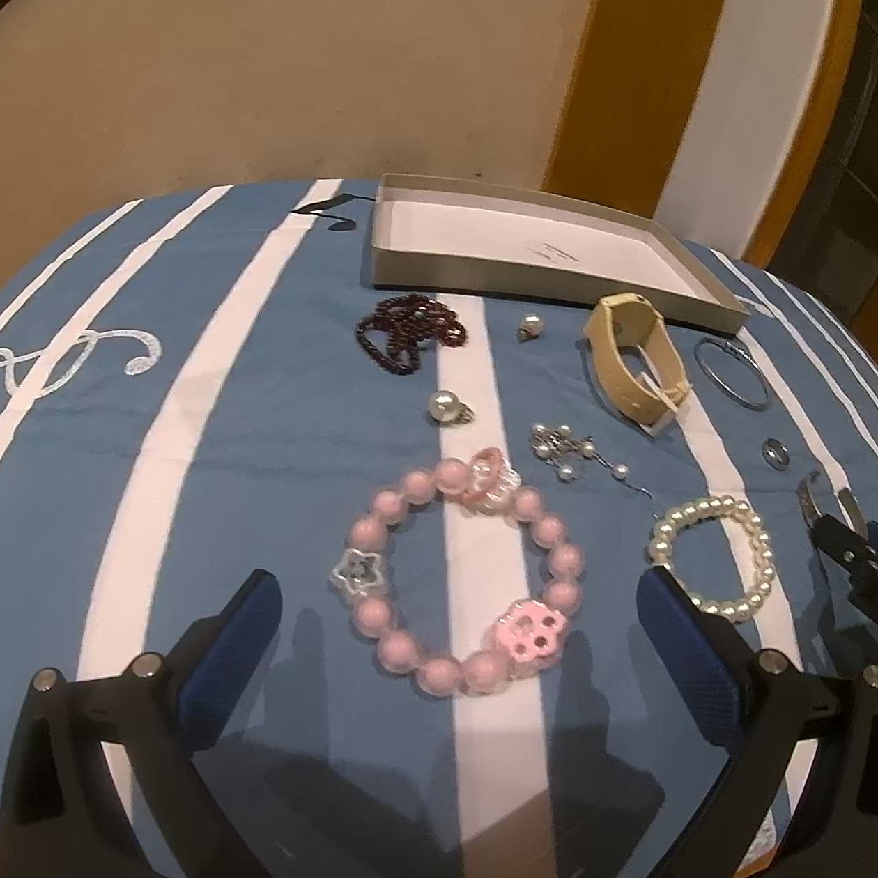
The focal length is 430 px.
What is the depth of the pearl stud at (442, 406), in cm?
19.5
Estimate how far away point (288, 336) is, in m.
0.21
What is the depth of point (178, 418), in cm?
16.2
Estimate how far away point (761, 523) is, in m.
0.17
